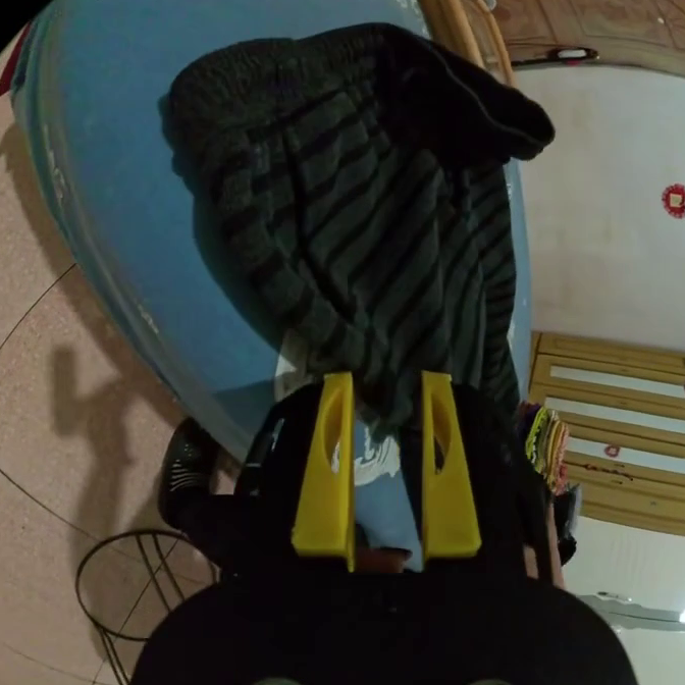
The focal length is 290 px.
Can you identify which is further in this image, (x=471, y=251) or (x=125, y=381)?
(x=125, y=381)

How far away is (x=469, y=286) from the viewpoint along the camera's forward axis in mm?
343

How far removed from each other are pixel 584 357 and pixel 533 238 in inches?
53.89

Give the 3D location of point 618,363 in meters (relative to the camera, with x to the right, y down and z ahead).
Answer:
(2.798, 0.097, 2.055)

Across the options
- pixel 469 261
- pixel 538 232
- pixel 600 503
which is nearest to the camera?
pixel 469 261

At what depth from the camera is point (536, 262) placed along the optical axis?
238.4 cm

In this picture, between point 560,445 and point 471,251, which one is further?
point 560,445

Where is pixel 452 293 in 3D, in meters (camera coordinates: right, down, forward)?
(0.130, -0.063, 0.330)

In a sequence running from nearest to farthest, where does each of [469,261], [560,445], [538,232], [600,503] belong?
[469,261]
[560,445]
[600,503]
[538,232]

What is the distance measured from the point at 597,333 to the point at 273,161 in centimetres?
354.5

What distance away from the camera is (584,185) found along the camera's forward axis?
5.381 ft

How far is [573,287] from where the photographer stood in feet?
7.506

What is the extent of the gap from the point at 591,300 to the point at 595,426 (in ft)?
4.237

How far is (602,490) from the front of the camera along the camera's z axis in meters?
1.464

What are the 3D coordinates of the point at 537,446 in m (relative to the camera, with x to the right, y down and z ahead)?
(0.882, 0.454, 1.041)

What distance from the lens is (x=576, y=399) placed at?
6.921ft

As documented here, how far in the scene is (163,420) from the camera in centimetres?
73.8

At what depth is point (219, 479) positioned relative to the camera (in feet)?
2.583

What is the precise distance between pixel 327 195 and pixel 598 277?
306.9 centimetres

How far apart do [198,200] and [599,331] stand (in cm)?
357.3

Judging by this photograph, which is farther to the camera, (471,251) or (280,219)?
(471,251)

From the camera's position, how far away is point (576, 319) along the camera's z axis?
245.8 centimetres

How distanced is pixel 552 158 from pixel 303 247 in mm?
2691
